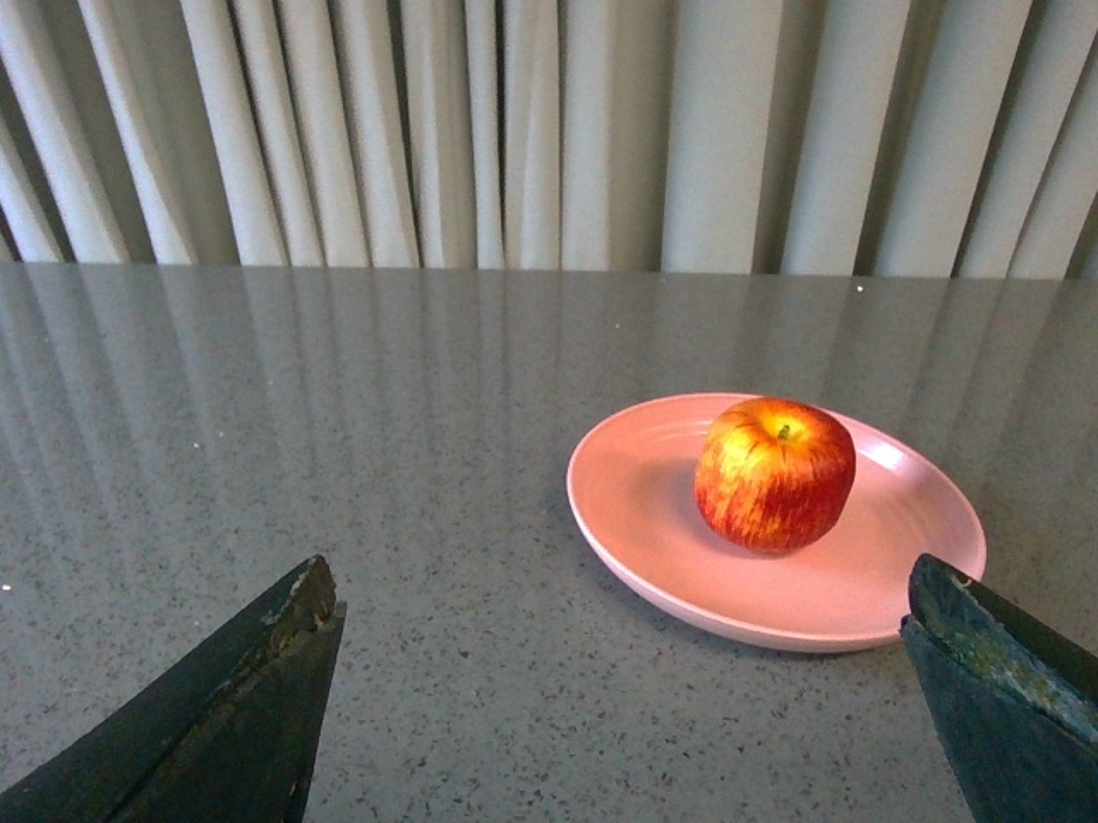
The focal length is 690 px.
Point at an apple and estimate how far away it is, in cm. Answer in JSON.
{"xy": [774, 474], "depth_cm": 29.2}
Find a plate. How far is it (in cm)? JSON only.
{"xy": [652, 540], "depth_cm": 33.8}
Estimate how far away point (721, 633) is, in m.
0.272
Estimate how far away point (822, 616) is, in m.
0.297
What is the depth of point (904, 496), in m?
0.357
